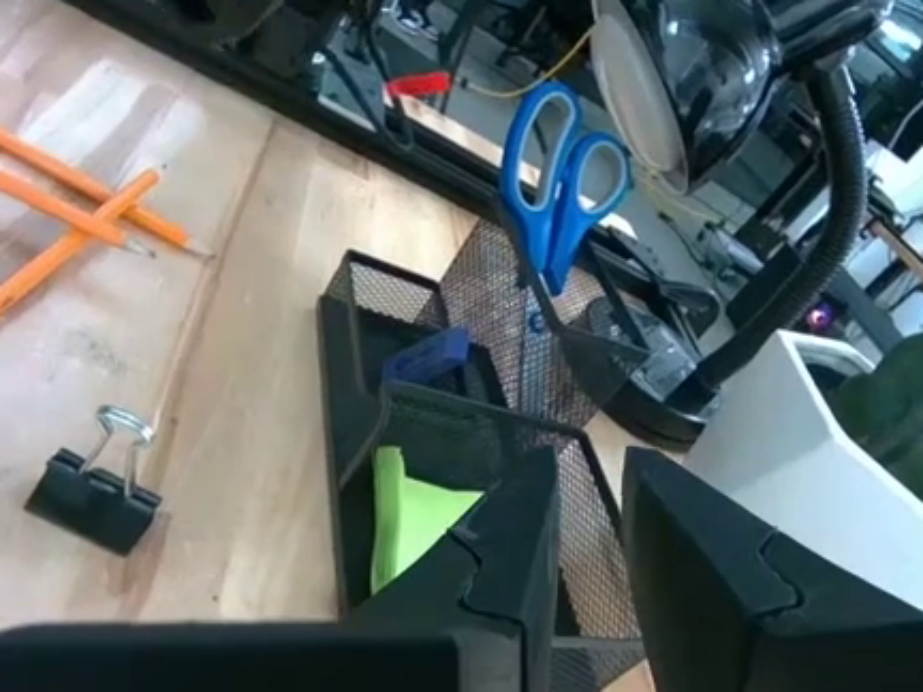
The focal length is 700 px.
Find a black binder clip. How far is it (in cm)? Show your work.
Location: (97, 505)
Edge pixels: (59, 452), (158, 501)
Size in pixels = sqrt((158 - 59)**2 + (501 - 452)**2) = 110 px
True size ~ 3.2 cm
Distance = focal length * true size / size in pixels = 700 * 3.2 / 110 = 20.4 cm
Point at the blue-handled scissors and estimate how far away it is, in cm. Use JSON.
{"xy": [552, 218], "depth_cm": 34.4}
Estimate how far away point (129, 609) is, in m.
0.203
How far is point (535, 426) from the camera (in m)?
0.305
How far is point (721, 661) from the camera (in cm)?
6.9
